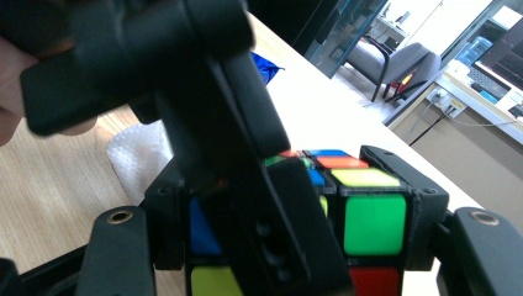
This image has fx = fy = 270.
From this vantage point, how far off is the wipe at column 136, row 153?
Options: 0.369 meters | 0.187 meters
0.187 meters
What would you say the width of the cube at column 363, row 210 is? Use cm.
1.6 centimeters
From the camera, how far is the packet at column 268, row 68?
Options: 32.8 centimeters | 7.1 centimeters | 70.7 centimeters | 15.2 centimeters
32.8 centimeters
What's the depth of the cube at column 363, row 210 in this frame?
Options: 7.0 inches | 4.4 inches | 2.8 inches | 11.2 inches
2.8 inches
